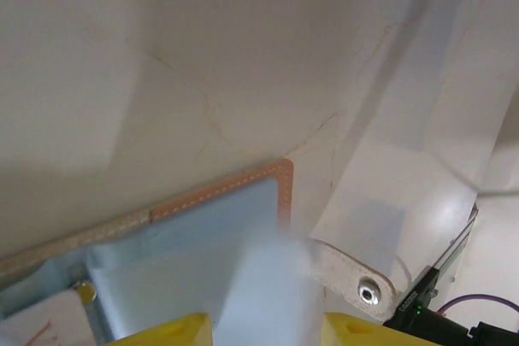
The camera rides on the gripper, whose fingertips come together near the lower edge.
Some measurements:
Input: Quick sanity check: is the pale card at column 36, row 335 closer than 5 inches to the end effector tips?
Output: Yes
